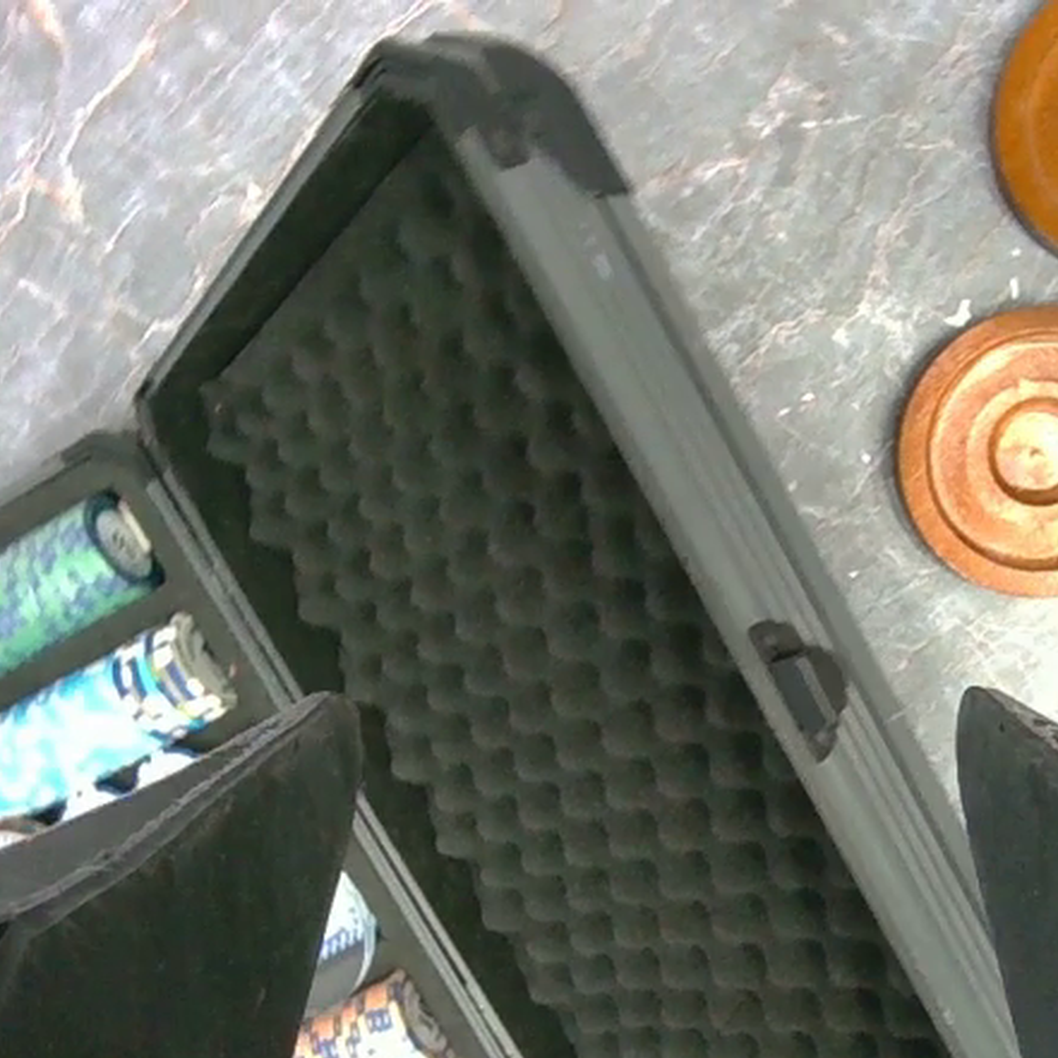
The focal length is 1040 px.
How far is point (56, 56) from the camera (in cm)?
39.8
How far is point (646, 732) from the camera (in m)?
0.296
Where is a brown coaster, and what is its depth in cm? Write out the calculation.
Position in the image: (1042, 437)
Endpoints: (1043, 308), (1043, 596)
Size in pixels = 596 - 308 = 288 px
Actual size: about 10.8 cm
Depth = focal length * actual size / size in pixels = 1040 * 10.8 / 288 = 39.0 cm
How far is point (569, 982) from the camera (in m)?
0.373
